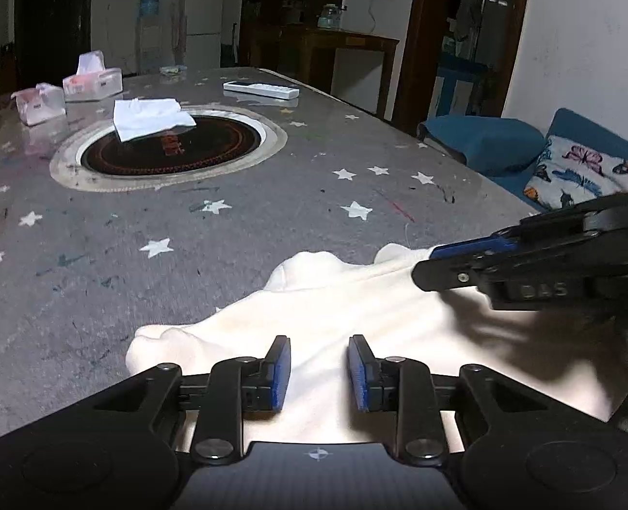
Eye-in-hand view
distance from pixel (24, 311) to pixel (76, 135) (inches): 14.7
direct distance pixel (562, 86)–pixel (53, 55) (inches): 196.5
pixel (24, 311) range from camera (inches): 6.9
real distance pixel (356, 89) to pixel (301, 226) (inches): 110.7
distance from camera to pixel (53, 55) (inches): 119.1
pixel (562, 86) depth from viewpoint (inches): 53.2
